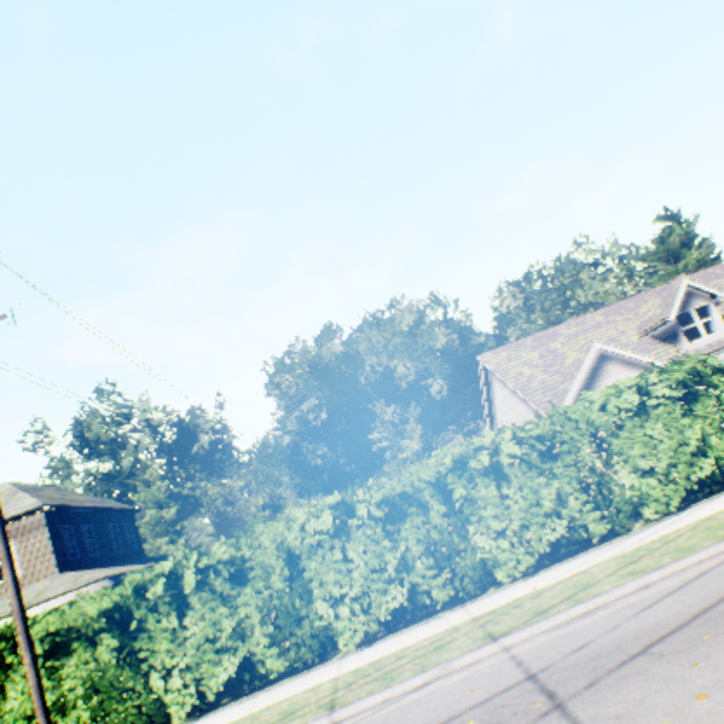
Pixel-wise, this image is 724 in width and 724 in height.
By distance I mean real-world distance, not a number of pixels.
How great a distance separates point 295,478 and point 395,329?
26206 millimetres

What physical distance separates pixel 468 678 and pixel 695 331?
103ft

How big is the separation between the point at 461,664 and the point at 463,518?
4420mm

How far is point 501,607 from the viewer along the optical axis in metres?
10.1

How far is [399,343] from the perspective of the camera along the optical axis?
2807 inches

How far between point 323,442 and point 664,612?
189 ft

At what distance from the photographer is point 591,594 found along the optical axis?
8667mm

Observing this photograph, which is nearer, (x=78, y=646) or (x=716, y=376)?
(x=78, y=646)

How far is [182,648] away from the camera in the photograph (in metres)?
11.2

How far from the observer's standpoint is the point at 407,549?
11976 millimetres

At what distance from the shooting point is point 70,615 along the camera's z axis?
11143 mm

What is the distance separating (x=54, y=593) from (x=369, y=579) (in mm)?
15365

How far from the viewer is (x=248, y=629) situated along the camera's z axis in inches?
446

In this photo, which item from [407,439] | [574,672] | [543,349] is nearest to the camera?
[574,672]

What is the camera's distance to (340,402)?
59.7 m

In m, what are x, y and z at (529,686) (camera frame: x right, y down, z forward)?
(2.01, 3.93, 6.49)

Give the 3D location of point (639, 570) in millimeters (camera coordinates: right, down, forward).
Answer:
(4571, 3460, 8920)

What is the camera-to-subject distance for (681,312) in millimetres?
24372

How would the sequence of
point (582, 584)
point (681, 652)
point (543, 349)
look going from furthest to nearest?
point (543, 349)
point (582, 584)
point (681, 652)

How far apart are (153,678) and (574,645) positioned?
8.47 metres

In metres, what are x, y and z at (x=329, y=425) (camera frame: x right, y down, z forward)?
(-3.33, 6.88, 58.14)

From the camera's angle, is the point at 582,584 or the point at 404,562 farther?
the point at 404,562

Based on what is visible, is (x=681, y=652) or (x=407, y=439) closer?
(x=681, y=652)
